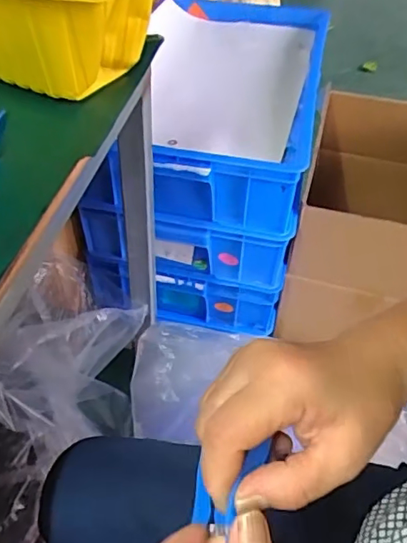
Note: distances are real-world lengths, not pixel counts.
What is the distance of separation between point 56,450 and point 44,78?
0.622 m

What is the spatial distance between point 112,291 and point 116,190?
0.756ft

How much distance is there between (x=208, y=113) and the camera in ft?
4.235

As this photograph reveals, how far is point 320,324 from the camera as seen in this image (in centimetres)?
107.8

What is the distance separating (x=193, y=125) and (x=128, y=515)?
1065mm

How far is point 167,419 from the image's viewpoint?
708 mm

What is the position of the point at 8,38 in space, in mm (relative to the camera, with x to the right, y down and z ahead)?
(-179, -214, 475)

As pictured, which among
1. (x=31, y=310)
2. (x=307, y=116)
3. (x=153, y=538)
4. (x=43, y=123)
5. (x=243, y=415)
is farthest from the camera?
(x=31, y=310)

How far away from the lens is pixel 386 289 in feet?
3.236

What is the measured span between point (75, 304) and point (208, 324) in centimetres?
28.7

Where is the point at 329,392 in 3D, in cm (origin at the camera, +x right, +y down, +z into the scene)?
(5.5, 5.4, 22.7)

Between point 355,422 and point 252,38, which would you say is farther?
point 252,38

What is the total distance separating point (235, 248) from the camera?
3.044 ft

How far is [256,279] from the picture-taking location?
3.183ft

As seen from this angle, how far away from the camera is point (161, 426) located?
71.4 centimetres

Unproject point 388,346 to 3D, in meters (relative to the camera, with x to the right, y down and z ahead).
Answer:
(0.093, 0.038, 0.260)

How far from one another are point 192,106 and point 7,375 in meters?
0.771

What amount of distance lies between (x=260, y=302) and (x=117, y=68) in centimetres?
57.2

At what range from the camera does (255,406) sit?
0.220m

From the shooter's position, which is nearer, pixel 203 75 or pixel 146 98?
pixel 146 98

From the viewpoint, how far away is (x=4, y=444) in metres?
0.885

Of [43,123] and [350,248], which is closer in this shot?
[43,123]

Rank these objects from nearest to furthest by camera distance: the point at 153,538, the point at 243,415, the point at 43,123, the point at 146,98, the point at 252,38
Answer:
the point at 243,415
the point at 153,538
the point at 43,123
the point at 146,98
the point at 252,38
